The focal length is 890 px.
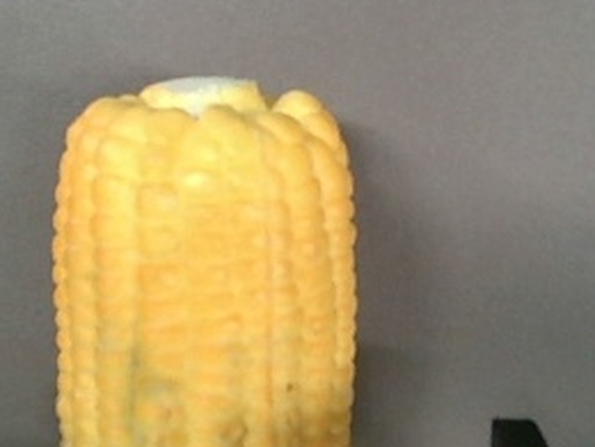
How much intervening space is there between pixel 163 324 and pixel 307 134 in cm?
3.8

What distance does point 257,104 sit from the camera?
5.81 inches

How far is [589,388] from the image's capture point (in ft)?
0.600

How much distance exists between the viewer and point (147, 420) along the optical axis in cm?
14.0

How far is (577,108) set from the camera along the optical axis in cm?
17.2

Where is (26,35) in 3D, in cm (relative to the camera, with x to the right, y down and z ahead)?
(-5.5, -3.8, 17.5)

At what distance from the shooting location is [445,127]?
0.174m

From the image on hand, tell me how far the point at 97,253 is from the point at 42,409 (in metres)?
0.064

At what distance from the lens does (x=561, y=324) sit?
0.593ft

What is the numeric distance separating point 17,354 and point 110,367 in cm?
5.6

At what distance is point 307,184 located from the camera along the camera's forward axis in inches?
5.57

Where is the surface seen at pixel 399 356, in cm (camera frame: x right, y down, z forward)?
(2.1, 2.6, 18.4)

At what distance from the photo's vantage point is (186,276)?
0.445 ft

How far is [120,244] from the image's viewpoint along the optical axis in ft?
0.450

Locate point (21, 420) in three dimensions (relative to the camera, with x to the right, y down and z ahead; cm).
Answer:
(-5.8, 4.0, 19.0)

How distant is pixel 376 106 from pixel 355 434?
0.220ft
